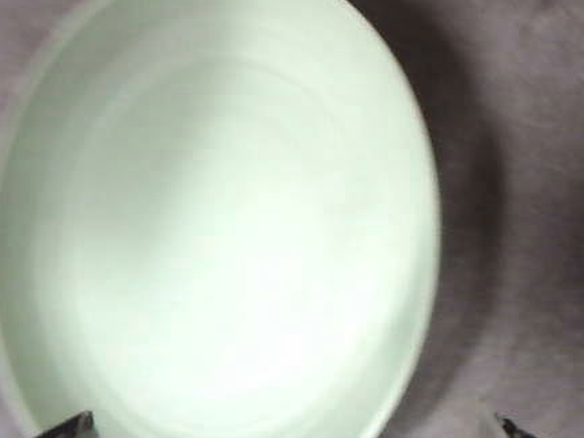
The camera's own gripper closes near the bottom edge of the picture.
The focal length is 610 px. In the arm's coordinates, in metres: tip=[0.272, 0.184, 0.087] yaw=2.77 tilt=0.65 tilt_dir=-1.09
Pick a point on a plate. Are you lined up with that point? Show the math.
Plate: at (212, 258)
Spot straight below the gripper: (380, 404)
Gap right in the picture ≈ -0.071 m
Gap up in the picture ≈ 0.049 m
Picture right, in the arm's axes = (cos(yaw), sin(yaw)) = (cos(2.77), sin(2.77)) = (-0.932, 0.363)
Picture up, in the arm's axes = (-sin(yaw), cos(yaw)) = (-0.363, -0.932)
Move = gap right * picture right + gap up * picture up = -0.071 * (-0.932, 0.363) + 0.049 * (-0.363, -0.932) = (0.048, -0.071) m
Goal = tip + move = (0.272, 0.184) + (0.048, -0.071) = (0.320, 0.113) m
Length of the move = sqrt(0.048^2 + (-0.071)^2) = 0.086 m
Lined up (within 0.02 m)? 0.086 >= 0.02, so no
